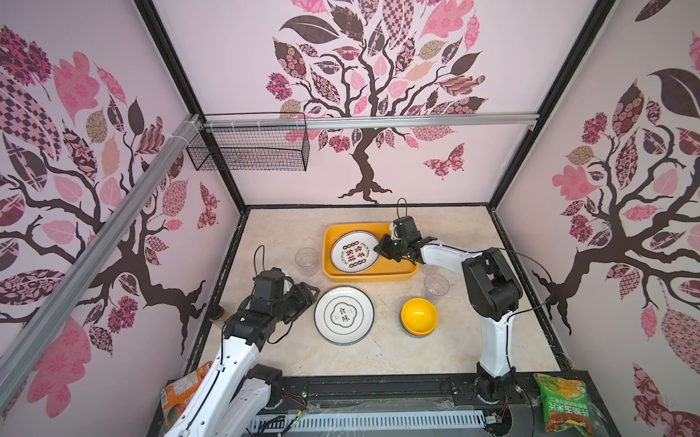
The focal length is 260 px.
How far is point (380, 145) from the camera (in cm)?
105.9
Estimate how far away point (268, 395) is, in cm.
64.1
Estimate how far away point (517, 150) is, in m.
1.044
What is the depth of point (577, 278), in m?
0.813
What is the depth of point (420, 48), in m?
0.788
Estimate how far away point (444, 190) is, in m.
1.219
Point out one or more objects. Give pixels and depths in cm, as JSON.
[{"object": "yellow upturned bowl", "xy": [419, 317], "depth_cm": 87.3}, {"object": "black base rail", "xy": [455, 392], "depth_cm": 75.4}, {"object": "green snack bag", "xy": [566, 406], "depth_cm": 70.2}, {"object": "black wire basket", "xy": [212, 149], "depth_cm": 98.8}, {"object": "white vented strip", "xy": [251, 422], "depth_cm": 72.1}]
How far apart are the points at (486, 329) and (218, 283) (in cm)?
95.9
